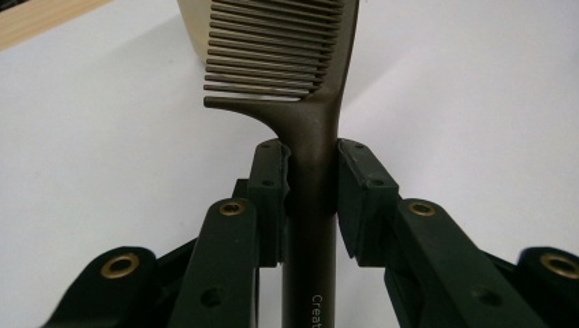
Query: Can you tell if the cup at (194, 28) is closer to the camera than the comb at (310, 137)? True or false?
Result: False.
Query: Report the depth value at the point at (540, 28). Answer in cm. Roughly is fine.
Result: 26 cm.
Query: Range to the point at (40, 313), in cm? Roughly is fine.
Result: 14 cm.
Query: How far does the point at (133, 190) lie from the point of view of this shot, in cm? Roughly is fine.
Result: 18 cm.
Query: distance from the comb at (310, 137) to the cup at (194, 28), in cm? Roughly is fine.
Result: 15 cm.
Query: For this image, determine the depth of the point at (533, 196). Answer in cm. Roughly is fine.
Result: 18 cm.
